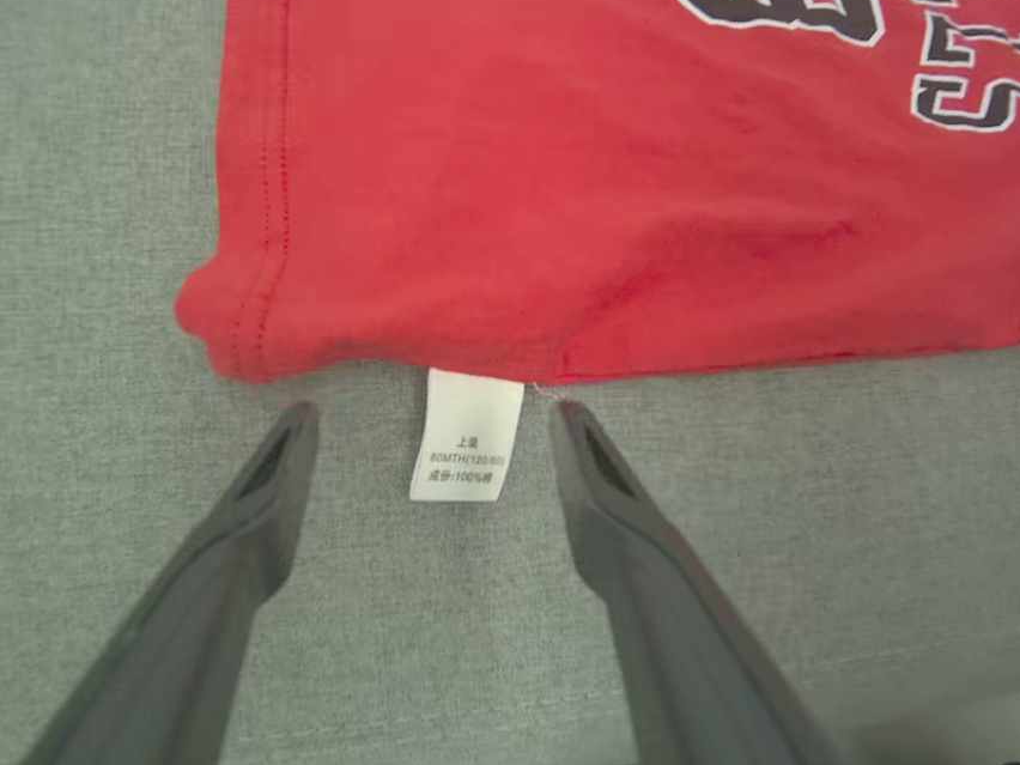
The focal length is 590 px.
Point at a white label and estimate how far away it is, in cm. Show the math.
Location: (466, 435)
Opposite edges: (457, 502), (477, 376)
Span in pixels = √((477 − 457)² + (502 − 376)²) = 128 px
Physical span ≈ 3.2 cm
Depth = focal length × physical span ÷ span in pixels = 590 × 3.2 ÷ 128 = 14.8 cm
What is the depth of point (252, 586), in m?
0.077
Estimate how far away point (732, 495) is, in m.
0.157
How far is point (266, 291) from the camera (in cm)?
13.4
